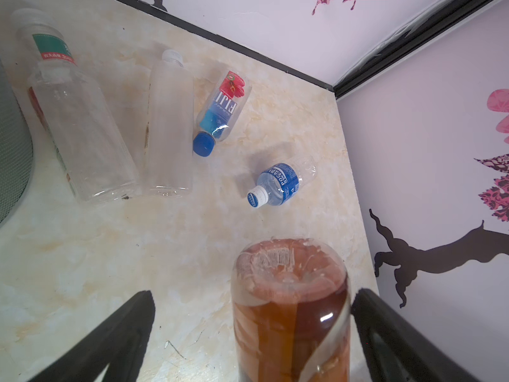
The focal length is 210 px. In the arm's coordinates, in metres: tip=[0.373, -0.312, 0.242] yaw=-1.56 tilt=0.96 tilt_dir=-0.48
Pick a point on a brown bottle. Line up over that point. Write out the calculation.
Brown bottle: pixel (290, 293)
Going straight down, the gripper lands at: (250, 305)
Offset right in the picture ≈ 0.006 m
Offset up in the picture ≈ 0.006 m
Picture right, in the arm's axes = (cos(yaw), sin(yaw)) = (cos(-1.56), sin(-1.56)) = (0.011, -1.000)
Picture up, in the arm's axes = (-sin(yaw), cos(yaw)) = (1.000, 0.011)
Move = offset right × picture right + offset up × picture up = 0.006 × (0.011, -1.000) + 0.006 × (1.000, 0.011) = (0.006, -0.006) m
Target = tip + move = (0.373, -0.312) + (0.006, -0.006) = (0.379, -0.318) m
Length of the move = √(0.006² + (-0.006)²) = 0.008 m
Lined up already (within 0.02 m)? 0.008 < 0.02, so yes
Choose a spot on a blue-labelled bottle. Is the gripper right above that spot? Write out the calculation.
Blue-labelled bottle: pixel (290, 175)
Going straight down, the gripper lands at: (250, 305)
Offset right in the picture ≈ 0.194 m
Offset up in the picture ≈ 0.150 m
Picture right, in the arm's axes = (cos(yaw), sin(yaw)) = (cos(-1.56), sin(-1.56)) = (0.011, -1.000)
Picture up, in the arm's axes = (-sin(yaw), cos(yaw)) = (1.000, 0.011)
Move = offset right × picture right + offset up × picture up = 0.194 × (0.011, -1.000) + 0.150 × (1.000, 0.011) = (0.152, -0.192) m
Target = tip + move = (0.373, -0.312) + (0.152, -0.192) = (0.525, -0.504) m
Length of the move = √(0.152² + (-0.192)²) = 0.245 m
Lined up (within 0.02 m)? 0.245 ≥ 0.02, so no
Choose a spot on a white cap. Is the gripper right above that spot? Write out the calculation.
White cap: pixel (24, 16)
Going straight down, the gripper lands at: (250, 305)
Offset right in the picture ≈ -0.165 m
Offset up in the picture ≈ 0.244 m
Picture right, in the arm's axes = (cos(yaw), sin(yaw)) = (cos(-1.56), sin(-1.56)) = (0.011, -1.000)
Picture up, in the arm's axes = (-sin(yaw), cos(yaw)) = (1.000, 0.011)
Move = offset right × picture right + offset up × picture up = -0.165 × (0.011, -1.000) + 0.244 × (1.000, 0.011) = (0.242, 0.168) m
Target = tip + move = (0.373, -0.312) + (0.242, 0.168) = (0.615, -0.144) m
Length of the move = √(0.242² + 0.168²) = 0.295 m
Lined up (within 0.02 m)? 0.295 ≥ 0.02, so no
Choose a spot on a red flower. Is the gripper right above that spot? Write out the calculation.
Red flower: pixel (233, 84)
Going straight down, the gripper lands at: (250, 305)
Offset right in the picture ≈ 0.078 m (measured parallel to the ground, though from here the point appears left of the landing spot)
Offset up in the picture ≈ 0.279 m
Picture right, in the arm's axes = (cos(yaw), sin(yaw)) = (cos(-1.56), sin(-1.56)) = (0.011, -1.000)
Picture up, in the arm's axes = (-sin(yaw), cos(yaw)) = (1.000, 0.011)
Move = offset right × picture right + offset up × picture up = 0.078 × (0.011, -1.000) + 0.279 × (1.000, 0.011) = (0.280, -0.075) m
Target = tip + move = (0.373, -0.312) + (0.280, -0.075) = (0.653, -0.387) m
Length of the move = √(0.280² + (-0.075)²) = 0.290 m
Lined up (within 0.02 m)? 0.290 ≥ 0.02, so no
